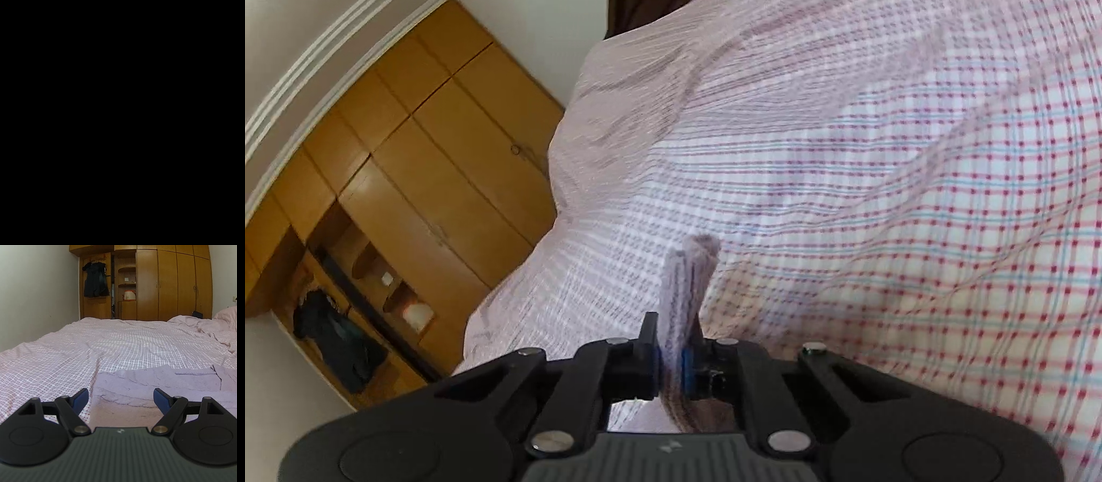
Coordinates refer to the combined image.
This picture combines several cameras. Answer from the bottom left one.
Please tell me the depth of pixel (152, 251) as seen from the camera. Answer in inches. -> 82.5 in.
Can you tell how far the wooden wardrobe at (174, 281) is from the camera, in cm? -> 228.5 cm.
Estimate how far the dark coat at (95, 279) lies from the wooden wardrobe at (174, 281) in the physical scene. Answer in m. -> 1.840 m.
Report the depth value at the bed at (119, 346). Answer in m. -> 0.520 m.
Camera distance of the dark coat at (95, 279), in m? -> 2.851 m.
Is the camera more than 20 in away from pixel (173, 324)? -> Yes.
